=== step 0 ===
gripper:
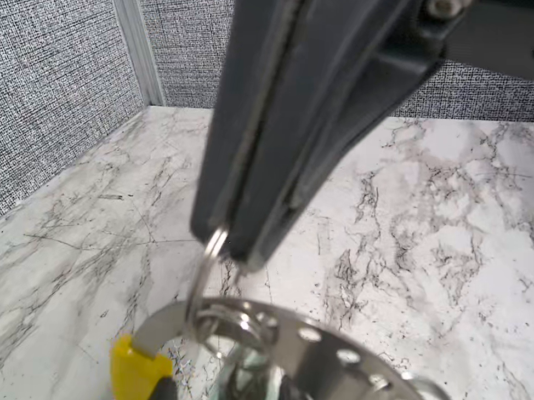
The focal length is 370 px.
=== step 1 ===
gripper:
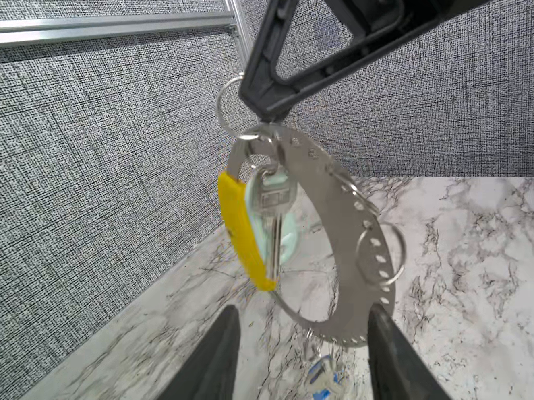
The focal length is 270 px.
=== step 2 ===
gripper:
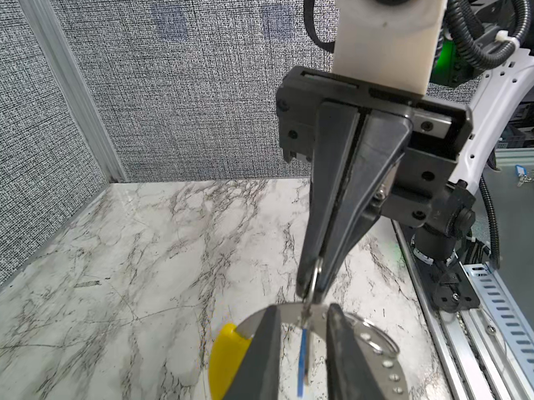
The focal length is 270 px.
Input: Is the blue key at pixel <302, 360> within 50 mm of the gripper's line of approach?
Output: yes
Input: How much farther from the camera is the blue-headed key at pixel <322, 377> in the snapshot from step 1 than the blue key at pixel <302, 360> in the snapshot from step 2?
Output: 199 mm
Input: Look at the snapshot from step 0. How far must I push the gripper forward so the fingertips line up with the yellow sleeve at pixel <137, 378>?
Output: around 7 mm
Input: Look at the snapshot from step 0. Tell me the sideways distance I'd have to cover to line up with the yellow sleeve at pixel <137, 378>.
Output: 23 mm left
